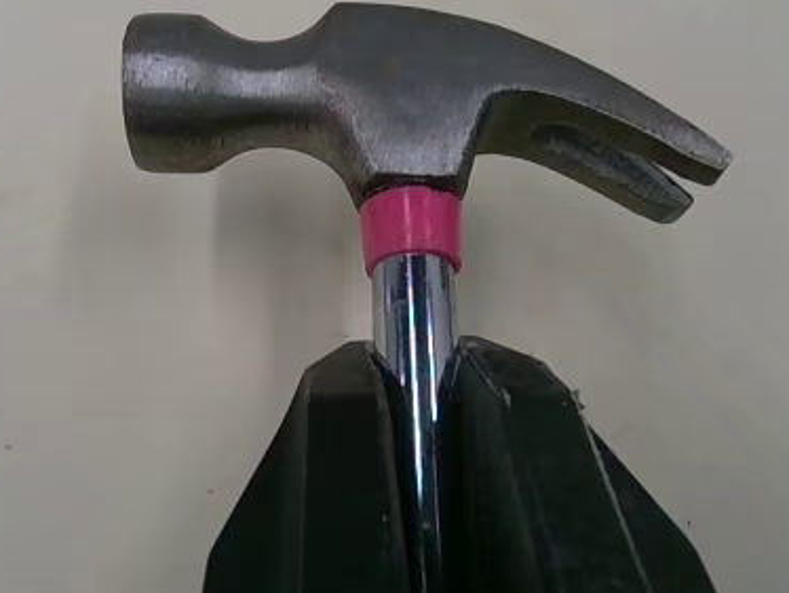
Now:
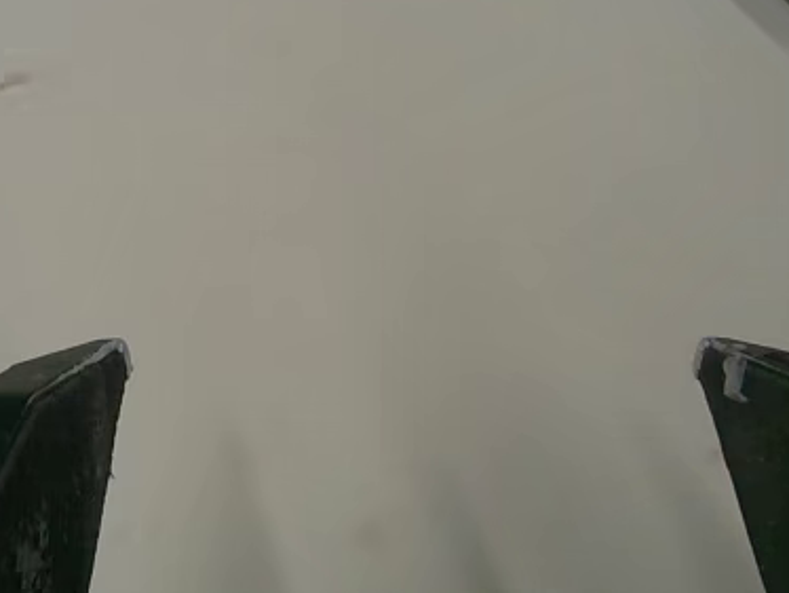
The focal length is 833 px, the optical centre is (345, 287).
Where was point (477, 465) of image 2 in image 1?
out of view
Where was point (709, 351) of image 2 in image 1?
on the gripper
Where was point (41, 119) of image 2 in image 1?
out of view
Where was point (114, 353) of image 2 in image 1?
on the gripper
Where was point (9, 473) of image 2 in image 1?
on the gripper
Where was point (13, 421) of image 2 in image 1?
on the gripper
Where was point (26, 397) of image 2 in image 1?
on the gripper
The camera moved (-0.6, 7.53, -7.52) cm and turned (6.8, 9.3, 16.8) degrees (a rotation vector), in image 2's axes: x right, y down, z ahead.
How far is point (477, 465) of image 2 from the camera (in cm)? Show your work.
Same point in image 1: out of view, so can't triangulate
Depth ≈ 14.6 cm
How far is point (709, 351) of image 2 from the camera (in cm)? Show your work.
Same point in image 1: it moves with the camera, so can't triangulate
Depth ≈ 9.7 cm
